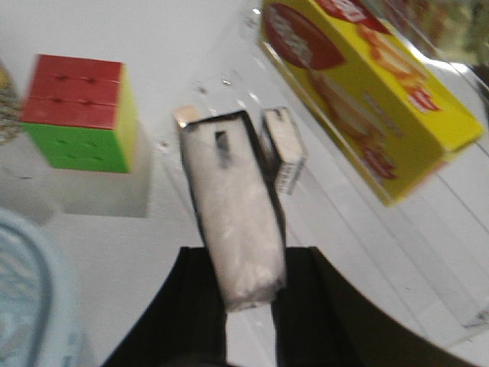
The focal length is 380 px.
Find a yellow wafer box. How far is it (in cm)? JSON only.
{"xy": [394, 120], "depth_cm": 25.4}
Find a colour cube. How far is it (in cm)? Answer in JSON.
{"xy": [79, 118], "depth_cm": 36.7}
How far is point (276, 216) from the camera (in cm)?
9.7
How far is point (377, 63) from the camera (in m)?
0.252
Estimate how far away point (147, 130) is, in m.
0.477
